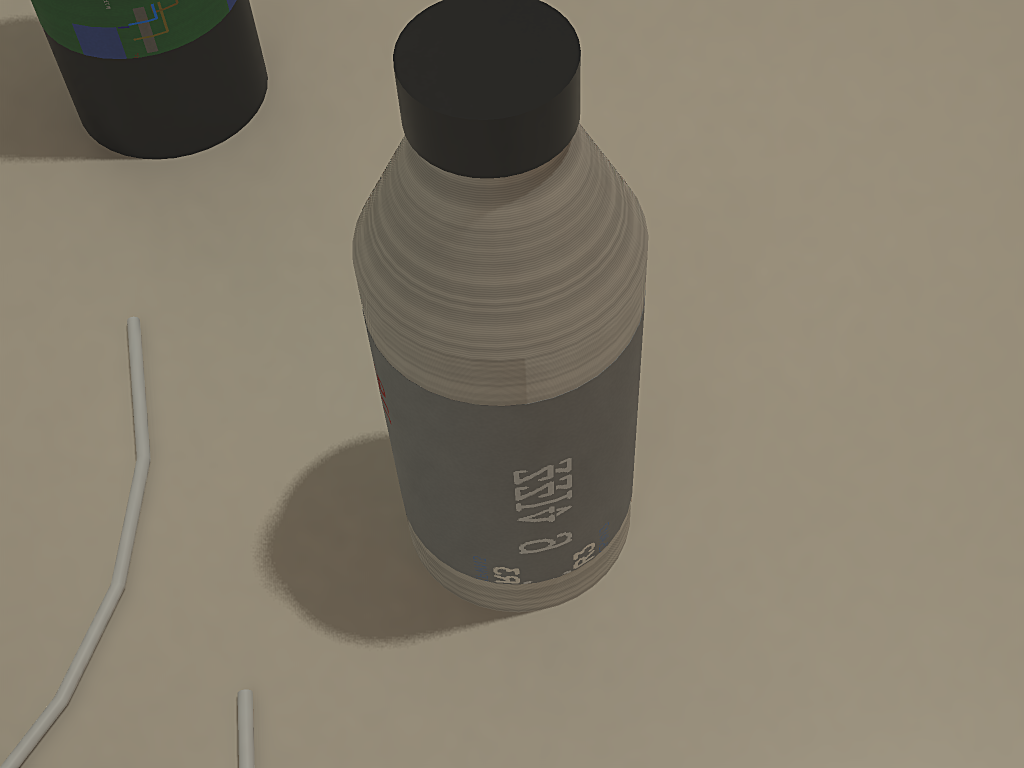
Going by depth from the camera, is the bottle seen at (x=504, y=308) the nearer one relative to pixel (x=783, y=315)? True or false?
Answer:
True.
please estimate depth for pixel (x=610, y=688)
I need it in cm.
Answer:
31.2
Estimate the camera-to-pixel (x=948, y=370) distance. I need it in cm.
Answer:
35.8
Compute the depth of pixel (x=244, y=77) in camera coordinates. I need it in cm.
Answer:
41.0
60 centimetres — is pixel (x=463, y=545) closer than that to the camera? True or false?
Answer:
True.
